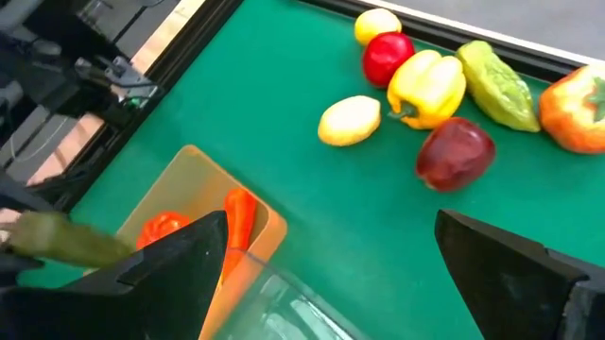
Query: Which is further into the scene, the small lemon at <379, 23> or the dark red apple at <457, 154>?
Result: The small lemon.
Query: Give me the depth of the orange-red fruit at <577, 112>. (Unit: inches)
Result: ~10.9 inches.
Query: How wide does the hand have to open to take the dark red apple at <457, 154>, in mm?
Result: ~75 millimeters.
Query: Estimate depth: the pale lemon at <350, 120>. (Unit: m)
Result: ~0.369 meters.
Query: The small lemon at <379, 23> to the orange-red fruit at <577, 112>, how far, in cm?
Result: ~24.7 centimeters.
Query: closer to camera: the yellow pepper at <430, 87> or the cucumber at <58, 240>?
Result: The cucumber.
